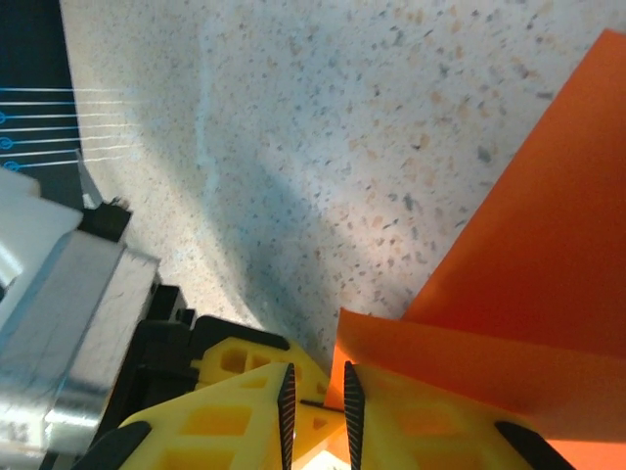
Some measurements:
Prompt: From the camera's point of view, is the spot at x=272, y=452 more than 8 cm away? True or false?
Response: False

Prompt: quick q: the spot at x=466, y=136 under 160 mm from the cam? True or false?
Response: True

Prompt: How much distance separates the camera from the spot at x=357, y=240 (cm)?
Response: It's 13.5 cm away.

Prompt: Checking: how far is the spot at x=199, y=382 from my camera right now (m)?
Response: Close to 0.138 m.

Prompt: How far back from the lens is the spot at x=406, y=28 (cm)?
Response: About 10.1 cm from the camera.

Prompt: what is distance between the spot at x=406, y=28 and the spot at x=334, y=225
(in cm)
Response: ~6.8 cm

